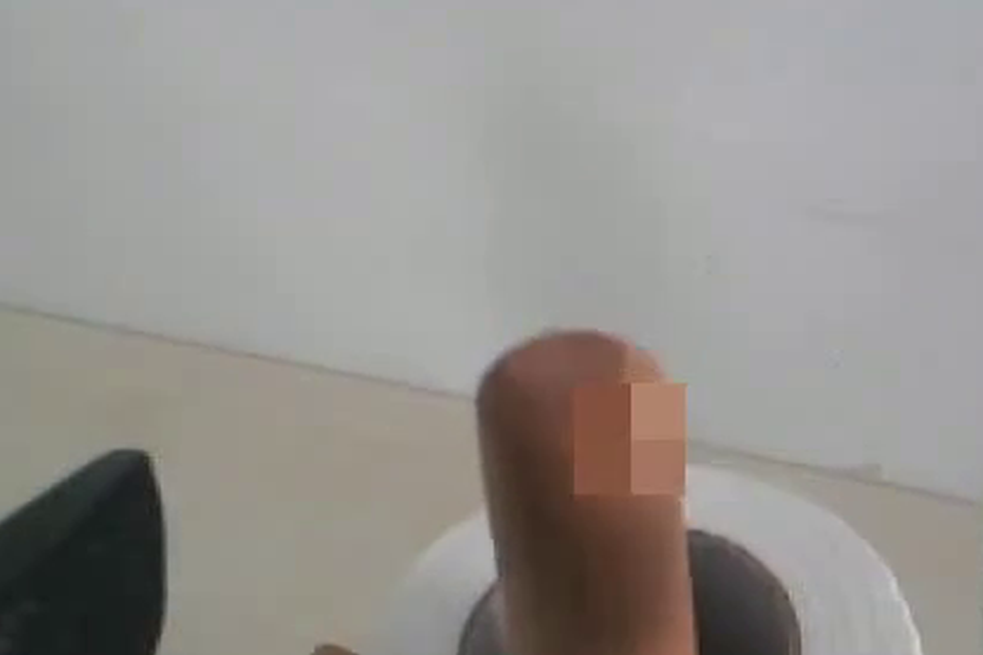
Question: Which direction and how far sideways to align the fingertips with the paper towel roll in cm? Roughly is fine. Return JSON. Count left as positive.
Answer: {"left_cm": -3}

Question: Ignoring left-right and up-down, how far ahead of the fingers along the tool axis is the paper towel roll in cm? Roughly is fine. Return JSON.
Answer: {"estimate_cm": 4}

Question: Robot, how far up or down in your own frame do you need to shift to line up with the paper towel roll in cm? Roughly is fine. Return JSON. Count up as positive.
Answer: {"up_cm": -5}

